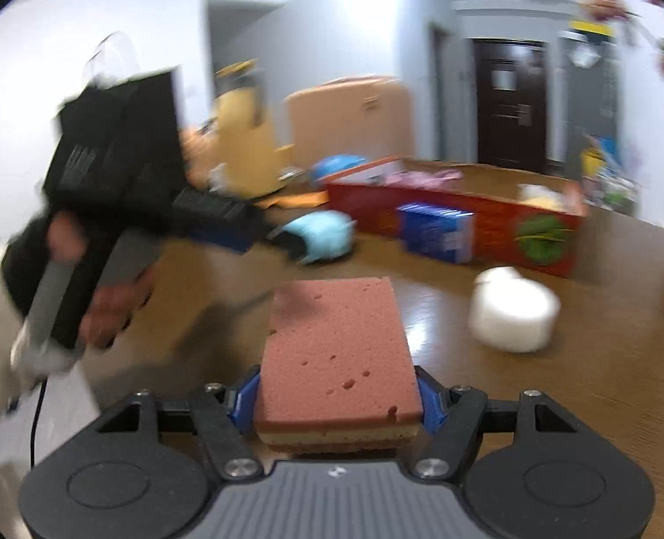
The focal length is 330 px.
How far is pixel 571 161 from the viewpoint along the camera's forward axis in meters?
2.206

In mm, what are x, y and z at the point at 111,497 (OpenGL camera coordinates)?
(-39, -38, -36)

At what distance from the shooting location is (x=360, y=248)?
388mm

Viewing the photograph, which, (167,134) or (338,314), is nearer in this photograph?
(338,314)

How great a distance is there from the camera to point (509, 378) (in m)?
0.183

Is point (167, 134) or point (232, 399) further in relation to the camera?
point (167, 134)

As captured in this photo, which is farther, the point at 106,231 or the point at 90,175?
the point at 106,231

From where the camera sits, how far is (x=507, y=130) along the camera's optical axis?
3815 mm

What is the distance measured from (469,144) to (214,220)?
190.67 inches

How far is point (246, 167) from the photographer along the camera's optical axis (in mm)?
667

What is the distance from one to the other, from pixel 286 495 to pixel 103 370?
0.893 feet

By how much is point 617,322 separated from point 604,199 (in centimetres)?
196.1

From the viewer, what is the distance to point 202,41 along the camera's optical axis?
7.635 ft

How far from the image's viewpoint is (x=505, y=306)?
0.201 meters

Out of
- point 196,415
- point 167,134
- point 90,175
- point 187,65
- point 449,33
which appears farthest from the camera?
point 449,33

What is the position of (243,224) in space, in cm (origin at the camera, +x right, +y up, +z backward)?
(-5.0, 2.6, -18.2)

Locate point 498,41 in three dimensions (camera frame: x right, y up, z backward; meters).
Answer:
(2.245, 3.224, -3.261)

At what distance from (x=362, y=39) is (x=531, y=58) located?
253.6 cm

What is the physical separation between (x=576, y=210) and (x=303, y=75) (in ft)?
11.527

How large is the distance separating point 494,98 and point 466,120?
56.4cm

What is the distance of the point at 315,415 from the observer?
0.107 metres

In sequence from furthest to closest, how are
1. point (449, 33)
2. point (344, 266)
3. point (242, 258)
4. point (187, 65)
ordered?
point (449, 33)
point (187, 65)
point (242, 258)
point (344, 266)

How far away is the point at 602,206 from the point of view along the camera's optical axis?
150.6cm
